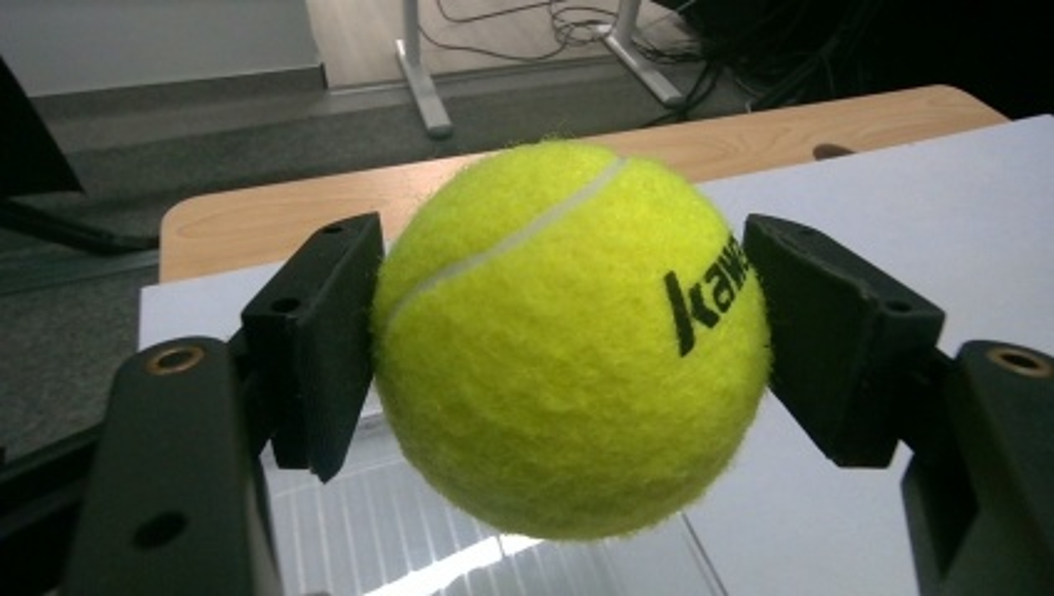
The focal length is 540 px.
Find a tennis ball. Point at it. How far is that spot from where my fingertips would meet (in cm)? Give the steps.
Where the fingertips would meet: pixel (550, 274), depth ≈ 10.8 cm
Tennis ball: pixel (568, 316), depth ≈ 5.9 cm
Ahead = object depth − fingertip depth = 5.9 − 10.8 = -4.9 cm
Right of the fingertips ≈ 0.0 cm
Down from the fingertips ≈ 0.7 cm
Distance = √(ahead² + right² + down²) = √((-4.9)² + 0.0² + 0.7²) = 4.9 cm
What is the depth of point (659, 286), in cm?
6.1
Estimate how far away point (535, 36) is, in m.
2.075
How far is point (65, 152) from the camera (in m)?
1.352
